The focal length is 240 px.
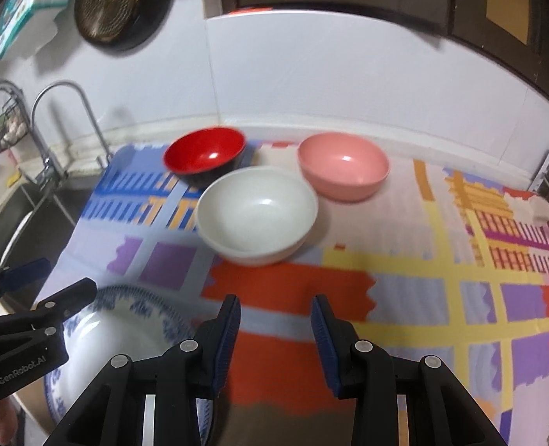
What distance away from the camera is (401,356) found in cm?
17.8

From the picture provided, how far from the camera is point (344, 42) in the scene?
0.26 metres

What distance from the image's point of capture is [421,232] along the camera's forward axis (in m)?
0.27

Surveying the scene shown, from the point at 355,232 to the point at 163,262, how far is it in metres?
0.23

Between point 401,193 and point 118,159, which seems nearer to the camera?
point 401,193

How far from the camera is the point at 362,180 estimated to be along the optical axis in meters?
0.32

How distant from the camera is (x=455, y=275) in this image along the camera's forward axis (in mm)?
227

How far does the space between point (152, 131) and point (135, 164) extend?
0.08 meters

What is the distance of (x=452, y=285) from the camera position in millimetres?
220

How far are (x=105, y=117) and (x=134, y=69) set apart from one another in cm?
15.5

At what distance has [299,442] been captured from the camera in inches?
5.31

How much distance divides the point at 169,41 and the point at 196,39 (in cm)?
5.0

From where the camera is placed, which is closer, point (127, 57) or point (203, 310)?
point (203, 310)

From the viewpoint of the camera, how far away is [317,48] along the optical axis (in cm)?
27.9

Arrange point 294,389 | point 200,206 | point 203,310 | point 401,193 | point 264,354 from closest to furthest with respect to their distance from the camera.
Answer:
point 294,389 → point 264,354 → point 203,310 → point 200,206 → point 401,193

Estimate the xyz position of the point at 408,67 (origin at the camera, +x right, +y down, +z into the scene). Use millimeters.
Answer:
(200, -238, 264)

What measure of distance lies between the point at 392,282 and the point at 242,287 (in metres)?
0.16

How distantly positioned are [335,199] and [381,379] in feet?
0.90

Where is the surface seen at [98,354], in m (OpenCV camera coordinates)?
(-0.193, 0.139, 0.179)

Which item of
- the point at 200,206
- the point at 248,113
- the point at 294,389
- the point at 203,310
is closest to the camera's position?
the point at 294,389

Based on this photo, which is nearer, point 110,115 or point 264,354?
point 264,354

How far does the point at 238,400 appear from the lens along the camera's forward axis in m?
0.16

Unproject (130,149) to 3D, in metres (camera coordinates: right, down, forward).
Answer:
(-0.292, -0.153, 0.412)
